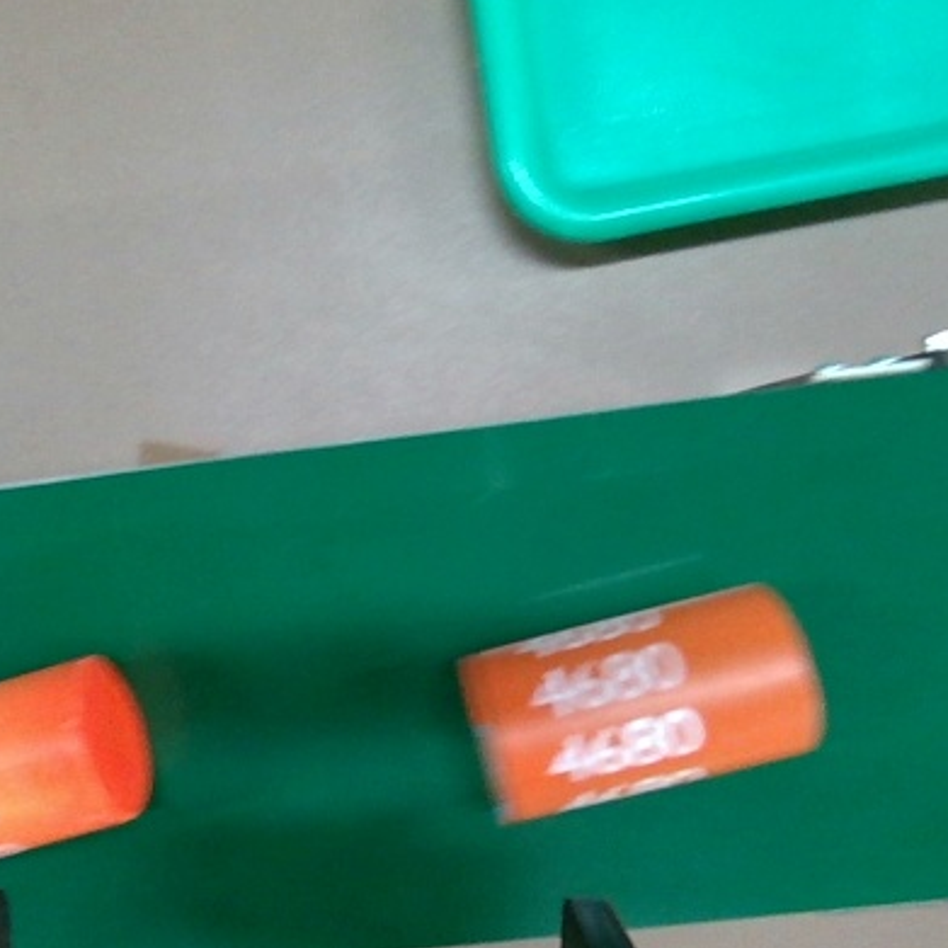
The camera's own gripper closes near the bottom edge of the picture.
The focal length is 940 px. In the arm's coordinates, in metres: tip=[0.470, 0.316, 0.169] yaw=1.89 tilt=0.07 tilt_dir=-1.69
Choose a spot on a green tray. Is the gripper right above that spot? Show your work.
Green tray: at (287, 602)
Spot straight below the gripper: (338, 759)
Gap right in the image ~ -0.013 m
Gap up in the image ~ 0.046 m
Image right, in the arm's axes = (cos(yaw), sin(yaw)) = (cos(1.89), sin(1.89)) = (-0.314, 0.949)
Image up, in the arm's axes = (-sin(yaw), cos(yaw)) = (-0.949, -0.314)
Move = gap right * image right + gap up * image up = -0.013 * (-0.314, 0.949) + 0.046 * (-0.949, -0.314) = (-0.040, -0.027) m
Goal = tip + move = (0.470, 0.316) + (-0.040, -0.027) = (0.430, 0.289) m
Length of the move = sqrt((-0.040)**2 + (-0.027)**2) = 0.048 m
Lined up (within 0.02 m)? 0.048 >= 0.02, so no
